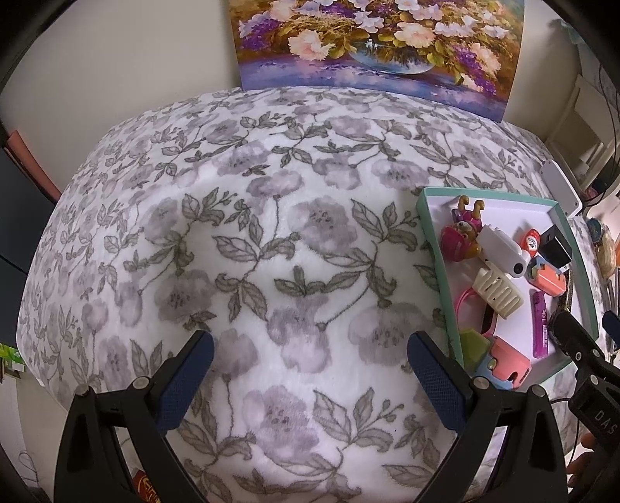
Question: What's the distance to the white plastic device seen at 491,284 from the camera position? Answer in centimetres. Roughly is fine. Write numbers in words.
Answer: seventeen centimetres

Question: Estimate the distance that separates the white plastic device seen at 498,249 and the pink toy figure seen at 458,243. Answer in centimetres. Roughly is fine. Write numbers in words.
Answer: four centimetres

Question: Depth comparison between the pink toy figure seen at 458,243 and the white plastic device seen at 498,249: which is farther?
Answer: the pink toy figure

